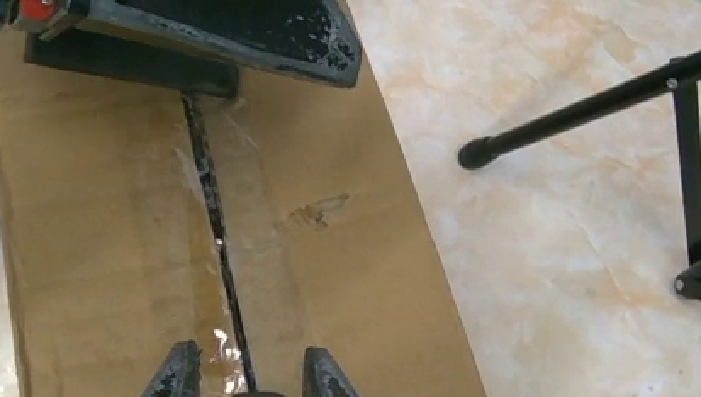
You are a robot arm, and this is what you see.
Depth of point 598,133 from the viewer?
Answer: Roughly 53 centimetres from the viewpoint.
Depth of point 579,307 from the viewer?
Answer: Roughly 46 centimetres from the viewpoint.
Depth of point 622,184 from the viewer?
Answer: Roughly 51 centimetres from the viewpoint.
